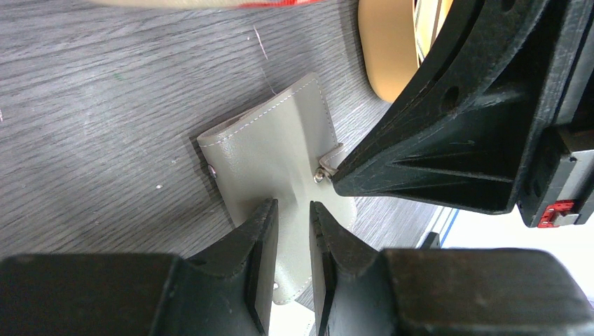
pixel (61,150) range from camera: 0.096 m
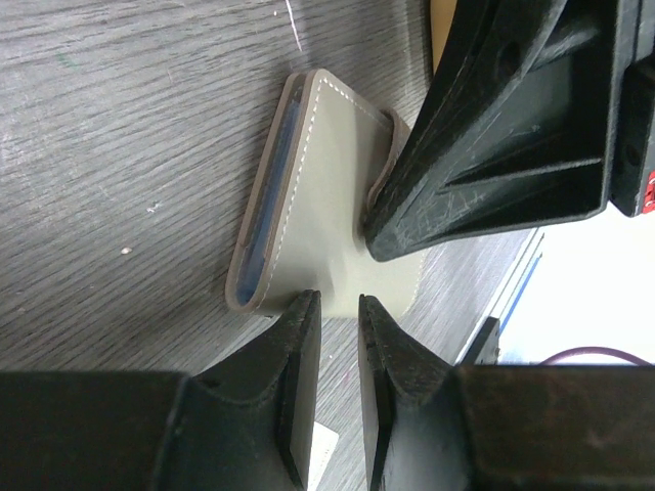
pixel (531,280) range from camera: 0.542 m
